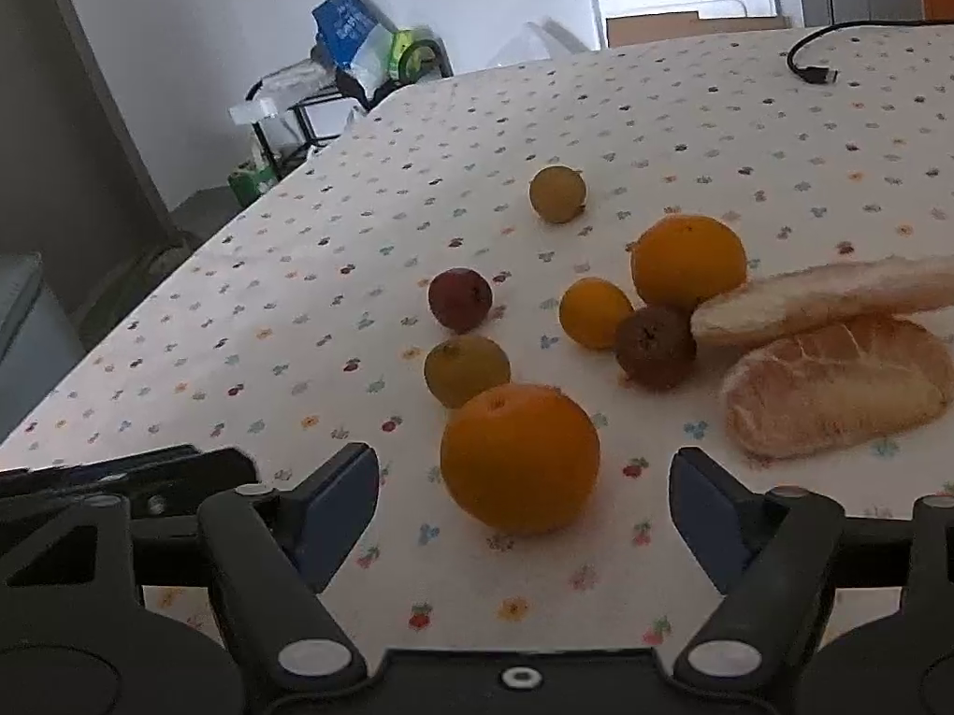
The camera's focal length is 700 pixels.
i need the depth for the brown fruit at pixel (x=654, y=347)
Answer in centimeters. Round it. around 21cm
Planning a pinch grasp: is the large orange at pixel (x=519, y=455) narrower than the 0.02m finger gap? no
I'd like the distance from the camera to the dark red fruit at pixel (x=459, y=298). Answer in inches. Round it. around 10in
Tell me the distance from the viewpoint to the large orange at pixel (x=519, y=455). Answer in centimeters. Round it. around 17cm
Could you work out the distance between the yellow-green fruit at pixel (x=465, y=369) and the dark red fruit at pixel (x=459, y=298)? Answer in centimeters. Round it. around 5cm
